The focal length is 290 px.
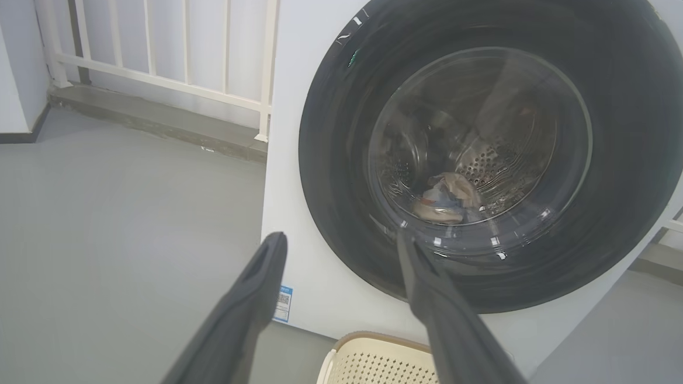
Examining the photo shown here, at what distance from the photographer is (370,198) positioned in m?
0.425

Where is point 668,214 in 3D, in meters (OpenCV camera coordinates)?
(0.427, 0.029, 0.341)

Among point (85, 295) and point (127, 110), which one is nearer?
point (85, 295)

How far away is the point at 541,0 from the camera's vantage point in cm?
26.1

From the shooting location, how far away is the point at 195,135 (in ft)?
3.837

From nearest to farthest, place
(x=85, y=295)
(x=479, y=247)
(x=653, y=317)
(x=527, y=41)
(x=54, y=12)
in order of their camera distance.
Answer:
(x=527, y=41) → (x=479, y=247) → (x=85, y=295) → (x=653, y=317) → (x=54, y=12)

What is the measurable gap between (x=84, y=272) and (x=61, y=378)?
0.247 metres

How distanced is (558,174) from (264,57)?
975mm

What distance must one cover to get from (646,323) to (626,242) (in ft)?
2.649

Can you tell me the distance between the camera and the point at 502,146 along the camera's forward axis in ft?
1.342

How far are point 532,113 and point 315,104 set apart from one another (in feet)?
0.914

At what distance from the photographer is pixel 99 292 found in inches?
23.35

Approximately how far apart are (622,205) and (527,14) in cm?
25.4

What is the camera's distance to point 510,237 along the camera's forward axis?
419mm

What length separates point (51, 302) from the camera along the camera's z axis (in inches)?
21.82

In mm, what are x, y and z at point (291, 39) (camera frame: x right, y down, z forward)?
(-59, -180, 334)

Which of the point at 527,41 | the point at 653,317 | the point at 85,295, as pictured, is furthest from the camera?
the point at 653,317

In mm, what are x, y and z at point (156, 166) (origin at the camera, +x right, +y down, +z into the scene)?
(-670, -93, 1041)

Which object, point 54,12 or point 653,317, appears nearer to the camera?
point 653,317

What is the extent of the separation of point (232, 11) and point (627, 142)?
112.0 cm

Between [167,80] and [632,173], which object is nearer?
[632,173]

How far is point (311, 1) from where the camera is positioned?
307 millimetres

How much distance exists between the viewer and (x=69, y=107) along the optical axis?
123.9 cm
